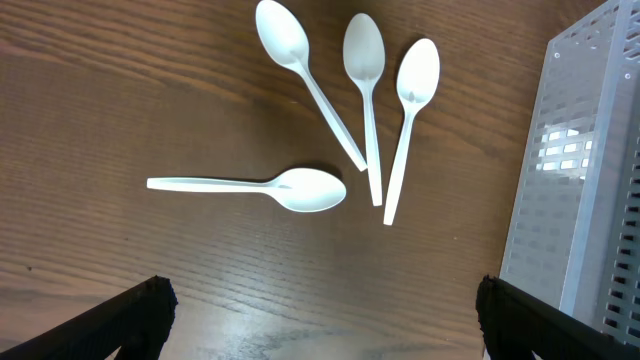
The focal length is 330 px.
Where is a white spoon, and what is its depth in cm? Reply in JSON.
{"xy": [307, 190], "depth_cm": 28.1}
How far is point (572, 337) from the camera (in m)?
0.060
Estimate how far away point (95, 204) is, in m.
0.271
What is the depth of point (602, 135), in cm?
22.6
